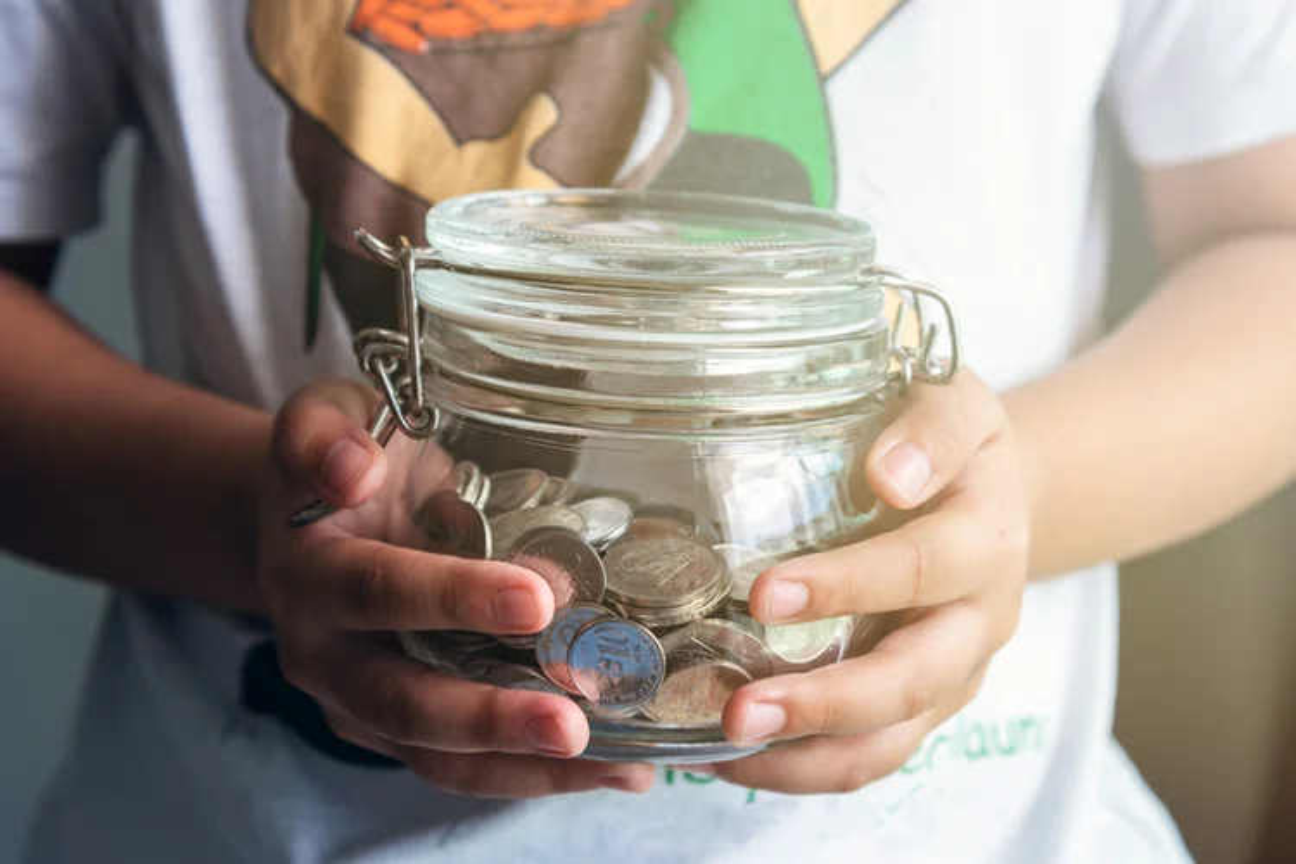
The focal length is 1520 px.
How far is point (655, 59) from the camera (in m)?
0.410
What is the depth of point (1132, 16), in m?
0.432
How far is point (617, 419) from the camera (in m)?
0.307
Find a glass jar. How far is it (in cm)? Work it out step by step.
Location: (641, 434)
Endpoints: (641, 196), (647, 756)
Apparent size = √((647 − 641)² + (756 − 196)²) = 560 px
Actual size ≈ 11.4 cm
Distance from the camera = focal length × actual size / apparent size = 1520 × 11.4 / 560 = 30.9 cm
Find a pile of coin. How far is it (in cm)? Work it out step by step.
Location: (614, 600)
Endpoints: (417, 520), (838, 659)
Apparent size = √((838 − 417)² + (659 − 520)²) = 443 px
Actual size ≈ 8.7 cm
Distance from the camera = focal length × actual size / apparent size = 1520 × 8.7 / 443 = 29.9 cm
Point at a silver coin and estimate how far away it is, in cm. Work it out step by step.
Location: (662, 571)
Endpoints: (609, 572), (724, 571)
Apparent size = √((724 − 609)² + (572 − 571)²) = 115 px
Actual size ≈ 2.3 cm
Distance from the camera = focal length × actual size / apparent size = 1520 × 2.3 / 115 = 30.4 cm
